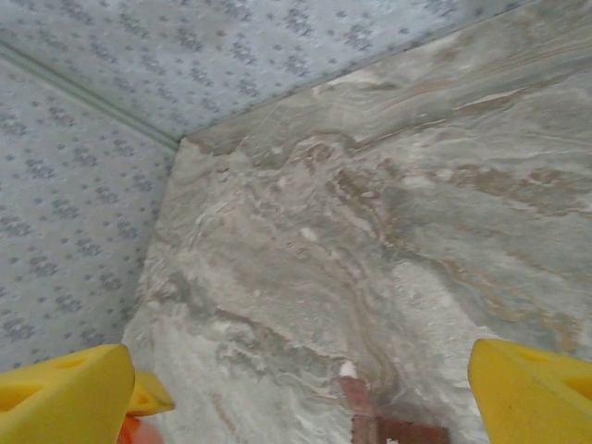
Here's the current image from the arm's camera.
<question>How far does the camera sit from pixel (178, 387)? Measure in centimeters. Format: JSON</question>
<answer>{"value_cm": 55.7}</answer>
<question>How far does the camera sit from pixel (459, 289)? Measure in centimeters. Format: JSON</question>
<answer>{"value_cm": 34.1}</answer>
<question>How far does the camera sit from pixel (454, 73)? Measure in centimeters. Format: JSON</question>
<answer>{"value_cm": 42.5}</answer>
